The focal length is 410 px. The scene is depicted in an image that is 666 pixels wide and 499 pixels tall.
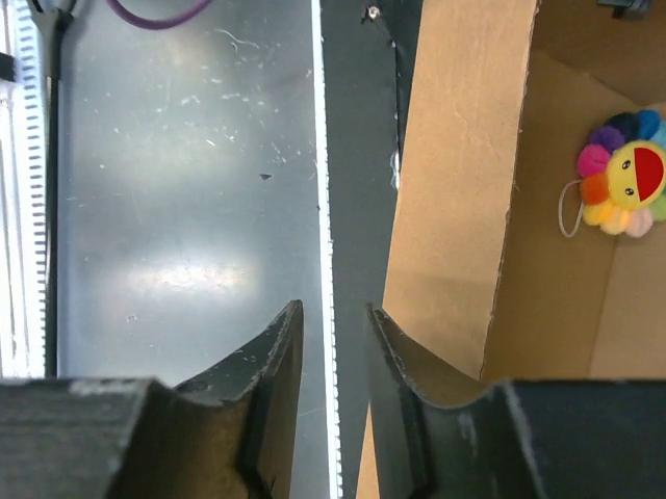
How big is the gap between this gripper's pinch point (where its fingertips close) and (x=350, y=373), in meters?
0.203

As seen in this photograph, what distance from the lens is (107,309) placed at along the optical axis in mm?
433

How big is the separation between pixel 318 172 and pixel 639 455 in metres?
0.319

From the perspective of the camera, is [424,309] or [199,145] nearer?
[424,309]

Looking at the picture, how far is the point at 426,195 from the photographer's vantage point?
0.536ft

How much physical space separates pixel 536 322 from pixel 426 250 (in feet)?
0.440

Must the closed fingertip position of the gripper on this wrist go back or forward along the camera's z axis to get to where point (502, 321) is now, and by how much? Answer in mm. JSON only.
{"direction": "forward", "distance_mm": 92}

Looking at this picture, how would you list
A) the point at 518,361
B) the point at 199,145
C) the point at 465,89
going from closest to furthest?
the point at 465,89 < the point at 518,361 < the point at 199,145

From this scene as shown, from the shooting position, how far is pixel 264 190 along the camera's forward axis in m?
0.356

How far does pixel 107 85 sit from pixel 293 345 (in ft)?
1.404

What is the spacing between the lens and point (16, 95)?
462mm

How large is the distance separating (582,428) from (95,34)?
0.529m

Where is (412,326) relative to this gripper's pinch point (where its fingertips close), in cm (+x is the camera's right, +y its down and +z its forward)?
(3.2, 1.0, 1.7)

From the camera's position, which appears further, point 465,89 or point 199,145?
point 199,145

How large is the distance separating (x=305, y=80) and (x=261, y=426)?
320mm

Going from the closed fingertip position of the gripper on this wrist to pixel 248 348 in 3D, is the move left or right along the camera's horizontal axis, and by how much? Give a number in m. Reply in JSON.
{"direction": "left", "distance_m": 0.020}

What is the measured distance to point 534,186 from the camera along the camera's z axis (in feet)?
0.753

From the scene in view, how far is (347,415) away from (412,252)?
0.717ft

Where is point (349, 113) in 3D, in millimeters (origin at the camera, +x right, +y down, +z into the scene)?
(9, -111, 323)

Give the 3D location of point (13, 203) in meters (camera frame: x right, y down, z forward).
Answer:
(-0.381, -0.060, 0.474)

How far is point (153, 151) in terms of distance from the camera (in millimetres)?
398

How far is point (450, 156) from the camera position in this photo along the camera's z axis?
152mm

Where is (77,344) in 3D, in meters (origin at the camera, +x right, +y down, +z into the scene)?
(-0.292, 0.102, 0.453)

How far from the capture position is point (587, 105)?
235 millimetres

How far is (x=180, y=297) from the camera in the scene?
0.397m

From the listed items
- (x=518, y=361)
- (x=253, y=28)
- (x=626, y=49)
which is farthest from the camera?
(x=253, y=28)

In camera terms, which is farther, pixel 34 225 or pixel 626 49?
pixel 34 225
